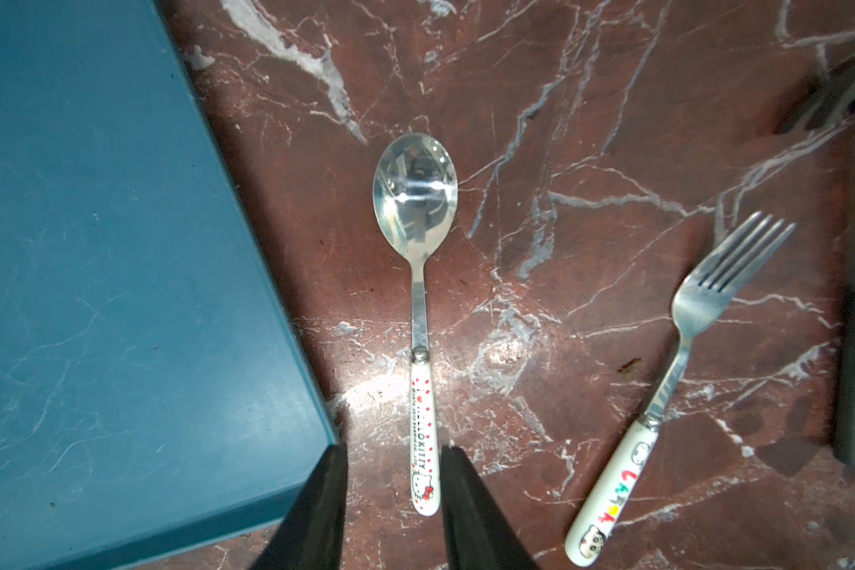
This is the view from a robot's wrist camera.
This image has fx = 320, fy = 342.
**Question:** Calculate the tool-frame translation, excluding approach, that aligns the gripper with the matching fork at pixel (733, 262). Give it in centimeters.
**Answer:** right by 15.1 cm, up by 3.1 cm

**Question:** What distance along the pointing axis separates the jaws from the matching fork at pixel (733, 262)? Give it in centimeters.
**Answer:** 6.9 cm

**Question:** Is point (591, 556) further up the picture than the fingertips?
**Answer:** no

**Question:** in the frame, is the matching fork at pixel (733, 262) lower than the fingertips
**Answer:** no

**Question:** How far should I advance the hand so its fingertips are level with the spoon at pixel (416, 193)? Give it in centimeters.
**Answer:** 6.3 cm

